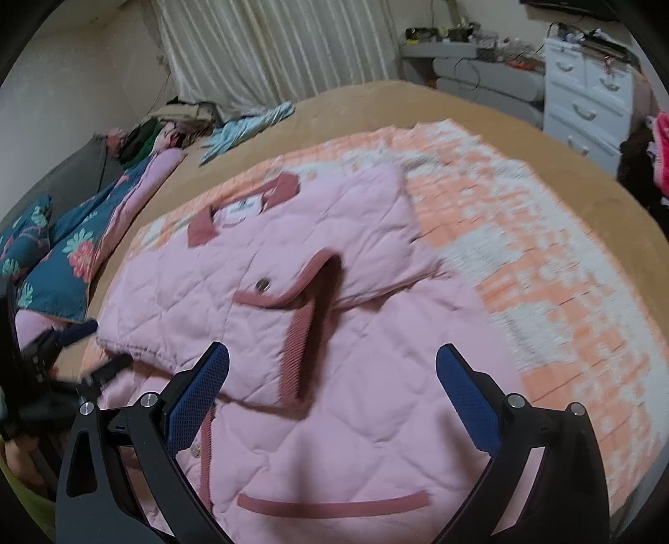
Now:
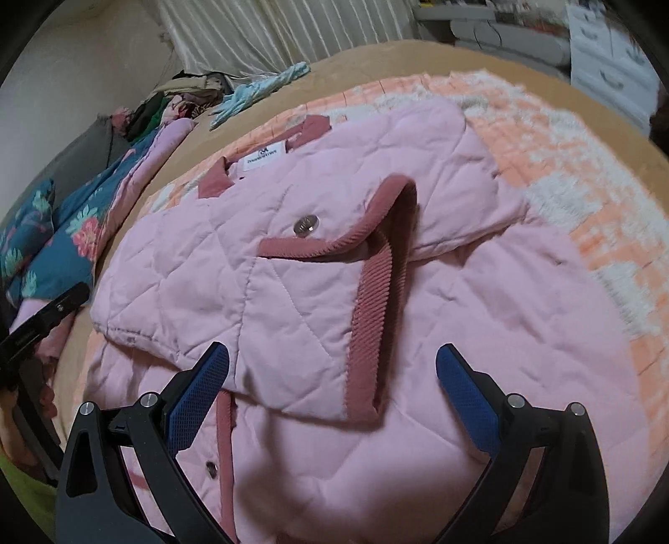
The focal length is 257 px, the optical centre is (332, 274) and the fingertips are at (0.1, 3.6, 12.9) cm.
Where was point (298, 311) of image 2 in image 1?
[254, 339]
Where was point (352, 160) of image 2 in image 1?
[306, 227]
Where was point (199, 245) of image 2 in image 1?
[192, 289]
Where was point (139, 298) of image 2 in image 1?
[145, 324]
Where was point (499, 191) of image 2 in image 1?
[413, 253]
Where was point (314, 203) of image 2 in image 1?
[269, 269]
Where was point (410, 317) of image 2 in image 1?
[332, 347]
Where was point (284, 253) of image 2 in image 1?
[248, 303]
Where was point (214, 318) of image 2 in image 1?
[203, 342]
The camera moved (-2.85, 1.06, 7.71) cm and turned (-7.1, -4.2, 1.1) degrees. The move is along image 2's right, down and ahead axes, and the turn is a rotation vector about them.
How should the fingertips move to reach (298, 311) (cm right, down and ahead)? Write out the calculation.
Same point in image 1: (254, 339)
Lens distortion: too large to triangulate
Depth ≈ 12.8 cm
Right of the camera = (x - centre x) × depth / focal length = (298 - 332) × 12.8 / 257 = -1.7 cm
Down from the camera = (y - centre y) × depth / focal length = (311 - 274) × 12.8 / 257 = 1.8 cm
Offset = (right, down, depth) - fingertips = (-1.7, 1.8, 12.8) - (0.1, 3.6, 12.9) = (-1.8, -1.8, -0.1) cm
Between the fingers? maybe
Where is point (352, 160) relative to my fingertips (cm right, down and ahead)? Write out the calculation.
Same point in image 1: (306, 227)
Lens distortion: too large to triangulate
Depth ≈ 21.1 cm
Right of the camera ≈ 1.8 cm
Down from the camera ≈ -10.0 cm
Offset = (right, down, depth) - fingertips = (1.8, -10.0, 21.1) - (0.1, 3.6, 12.9) = (1.7, -13.6, 8.2) cm
Between the fingers? no
